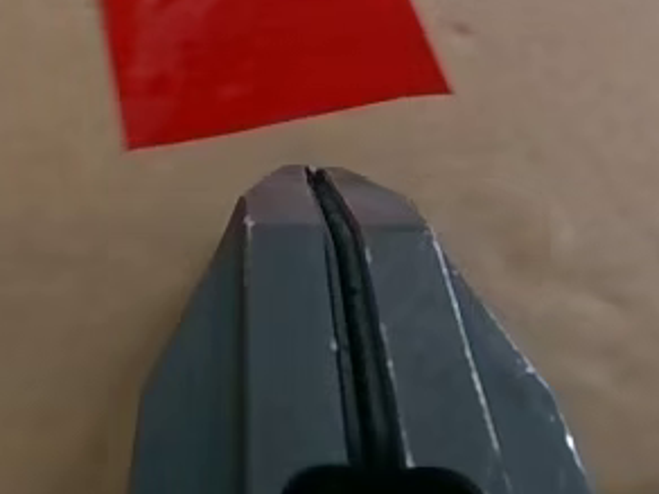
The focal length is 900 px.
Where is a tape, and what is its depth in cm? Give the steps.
Pixel: (267, 32)
Edges: (109, 56), (417, 9)
Size in the image = √((417 − 109)² + (56 − 9)²) = 312 px
True size ≈ 4.2 cm
Distance = focal length × true size ÷ size in the image = 900 × 4.2 ÷ 312 = 12.1 cm
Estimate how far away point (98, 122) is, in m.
0.110
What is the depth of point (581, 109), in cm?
11.3
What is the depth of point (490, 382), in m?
0.063
